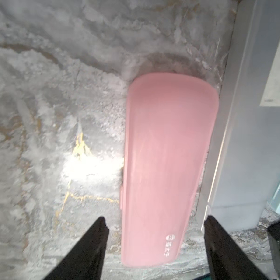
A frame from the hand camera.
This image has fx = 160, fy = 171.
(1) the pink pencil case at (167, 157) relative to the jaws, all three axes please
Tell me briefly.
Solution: Move 0.7 centimetres right, 1.4 centimetres up and 5.0 centimetres forward.
